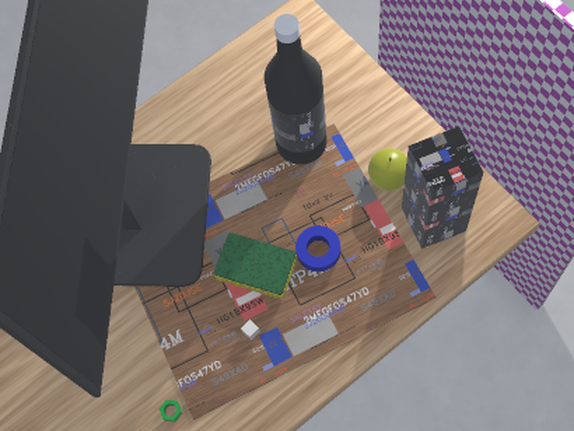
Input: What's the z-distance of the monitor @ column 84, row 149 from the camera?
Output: Estimated at 99 cm.
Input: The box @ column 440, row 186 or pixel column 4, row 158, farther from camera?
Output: The box @ column 440, row 186 is further away.
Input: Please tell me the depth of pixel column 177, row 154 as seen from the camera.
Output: 134 cm from the camera.
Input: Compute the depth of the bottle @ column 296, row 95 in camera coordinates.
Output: Roughly 115 cm from the viewpoint.
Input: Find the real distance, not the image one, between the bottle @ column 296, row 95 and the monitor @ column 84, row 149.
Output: My estimate is 29 cm.
